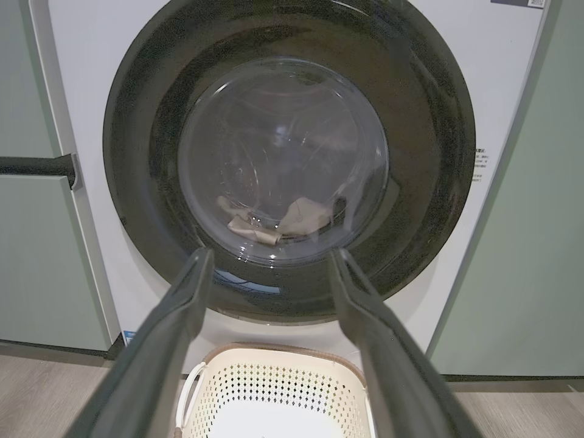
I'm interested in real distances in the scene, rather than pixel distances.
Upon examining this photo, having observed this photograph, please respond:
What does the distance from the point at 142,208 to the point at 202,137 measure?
132 millimetres

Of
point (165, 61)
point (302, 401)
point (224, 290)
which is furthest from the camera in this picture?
point (302, 401)

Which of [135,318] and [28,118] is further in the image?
[135,318]

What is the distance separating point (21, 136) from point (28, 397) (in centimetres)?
57.1

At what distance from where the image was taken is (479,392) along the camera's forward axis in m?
0.68

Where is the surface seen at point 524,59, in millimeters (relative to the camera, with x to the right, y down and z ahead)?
(275, -188, 351)

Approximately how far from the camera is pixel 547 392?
689 millimetres

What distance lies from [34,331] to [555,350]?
1.04 metres

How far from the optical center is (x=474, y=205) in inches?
17.25

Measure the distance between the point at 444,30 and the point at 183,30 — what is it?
295mm

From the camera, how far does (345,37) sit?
326mm

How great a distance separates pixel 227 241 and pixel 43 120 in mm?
314

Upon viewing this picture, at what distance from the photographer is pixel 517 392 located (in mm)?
684

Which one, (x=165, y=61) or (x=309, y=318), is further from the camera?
(x=309, y=318)

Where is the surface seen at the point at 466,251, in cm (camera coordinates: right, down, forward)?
(27.0, 5.1, 47.5)

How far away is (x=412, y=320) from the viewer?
1.772 feet

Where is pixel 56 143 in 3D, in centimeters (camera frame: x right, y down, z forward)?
(-34.1, -10.9, 39.7)

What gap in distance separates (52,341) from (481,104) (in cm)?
86.4

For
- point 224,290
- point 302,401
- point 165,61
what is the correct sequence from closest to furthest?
point 165,61 → point 224,290 → point 302,401

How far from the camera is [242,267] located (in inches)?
18.50

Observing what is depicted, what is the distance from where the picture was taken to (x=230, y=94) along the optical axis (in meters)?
0.38

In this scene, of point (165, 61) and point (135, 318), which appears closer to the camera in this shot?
point (165, 61)

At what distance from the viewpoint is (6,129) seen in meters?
0.38
